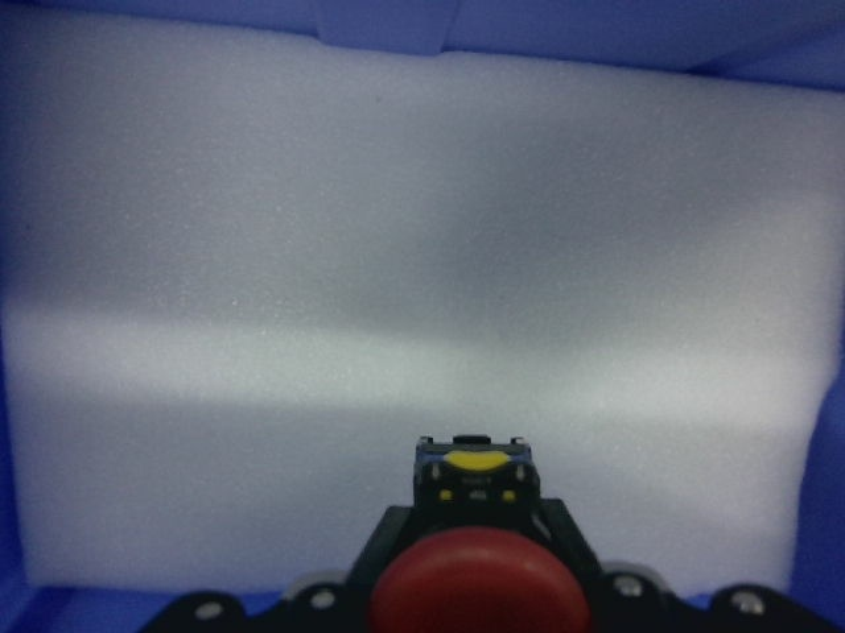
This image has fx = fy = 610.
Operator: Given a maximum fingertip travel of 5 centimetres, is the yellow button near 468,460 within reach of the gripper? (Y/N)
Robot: Y
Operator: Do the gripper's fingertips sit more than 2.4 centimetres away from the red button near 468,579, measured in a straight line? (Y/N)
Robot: Y
